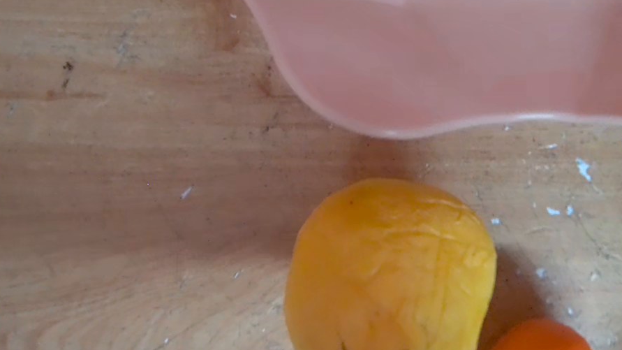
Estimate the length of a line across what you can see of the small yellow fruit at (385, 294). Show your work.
Actual size: about 4.5 cm
Opposite edges: (291, 267), (481, 323)
Apparent size = sqrt((481 - 291)^2 + (323 - 267)^2) = 198 px
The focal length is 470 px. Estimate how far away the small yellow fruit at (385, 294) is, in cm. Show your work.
Depth = focal length * actual size / apparent size = 470 * 4.5 / 198 = 10.7 cm
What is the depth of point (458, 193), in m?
0.168
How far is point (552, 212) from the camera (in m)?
0.168
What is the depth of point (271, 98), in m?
0.170
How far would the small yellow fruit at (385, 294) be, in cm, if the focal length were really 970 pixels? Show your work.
Depth = focal length * actual size / apparent size = 970 * 4.5 / 198 = 22.0 cm
